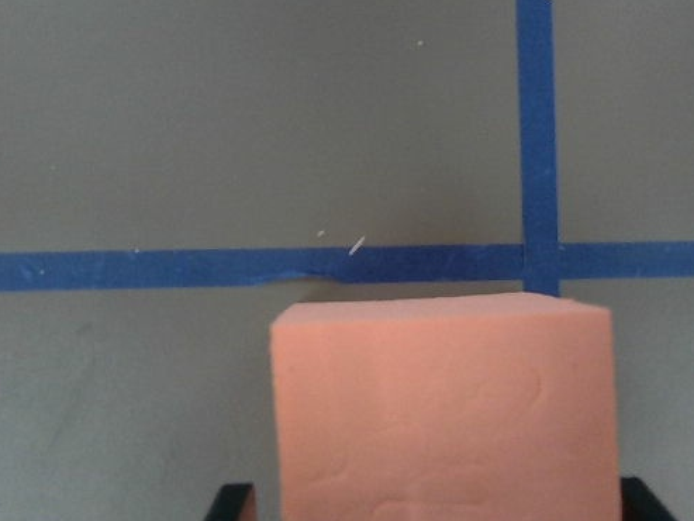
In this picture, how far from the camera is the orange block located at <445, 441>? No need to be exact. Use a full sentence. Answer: In camera coordinates, the orange block located at <445, 441> has a depth of 11cm.
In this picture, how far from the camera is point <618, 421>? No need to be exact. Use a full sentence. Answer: In camera coordinates, point <618, 421> has a depth of 18cm.
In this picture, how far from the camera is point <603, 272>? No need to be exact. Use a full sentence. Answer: In camera coordinates, point <603, 272> has a depth of 18cm.
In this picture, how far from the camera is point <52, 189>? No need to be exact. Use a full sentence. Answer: In camera coordinates, point <52, 189> has a depth of 17cm.
